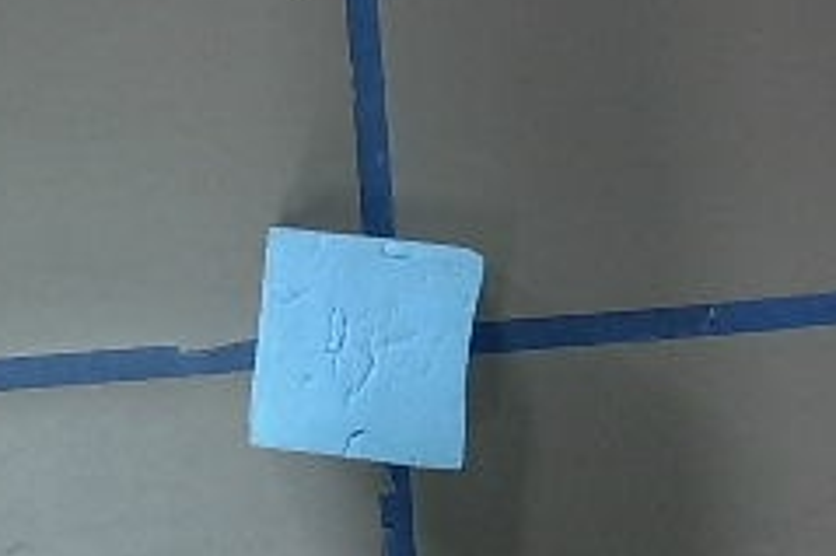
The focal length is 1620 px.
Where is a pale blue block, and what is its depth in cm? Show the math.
Position in the image: (369, 316)
Opposite edges: (354, 456), (376, 241)
Size in the image = sqrt((376 - 354)**2 + (456 - 241)**2) = 216 px
Actual size ~ 6.2 cm
Depth = focal length * actual size / size in the image = 1620 * 6.2 / 216 = 46.5 cm
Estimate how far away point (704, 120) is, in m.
0.508
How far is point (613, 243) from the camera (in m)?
0.512
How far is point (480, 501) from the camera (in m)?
0.518
